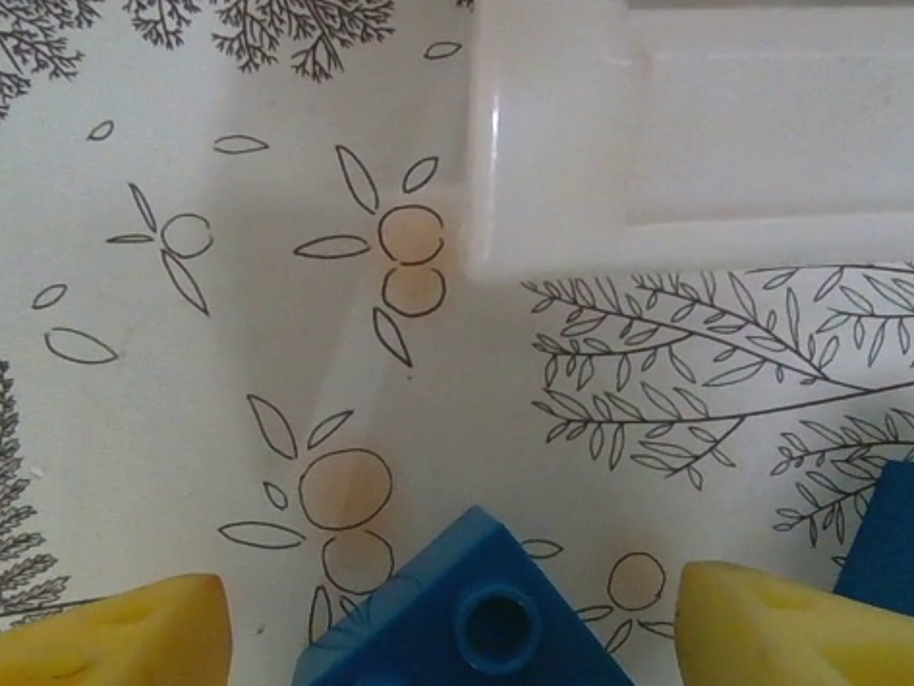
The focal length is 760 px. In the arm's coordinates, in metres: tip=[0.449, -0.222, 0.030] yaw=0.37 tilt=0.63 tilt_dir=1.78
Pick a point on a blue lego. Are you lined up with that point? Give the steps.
Blue lego: at (489, 669)
Spot straight below the gripper: (452, 607)
Offset right in the picture: about 0.003 m
Offset up in the picture: about -0.004 m
Picture right, in the arm's axes = (cos(yaw), sin(yaw)) = (cos(0.37), sin(0.37)) = (0.932, 0.362)
Picture up, in the arm's axes = (-sin(yaw), cos(yaw)) = (-0.362, 0.932)
Move = offset right * picture right + offset up * picture up = 0.003 * (0.932, 0.362) + (-0.004) * (-0.362, 0.932) = (0.004, -0.003) m
Goal = tip + move = (0.449, -0.222) + (0.004, -0.003) = (0.453, -0.225) m
Distance to move = sqrt(0.004^2 + (-0.003)^2) = 0.005 m
Lined up (within 0.02 m)? 0.005 < 0.02, so yes
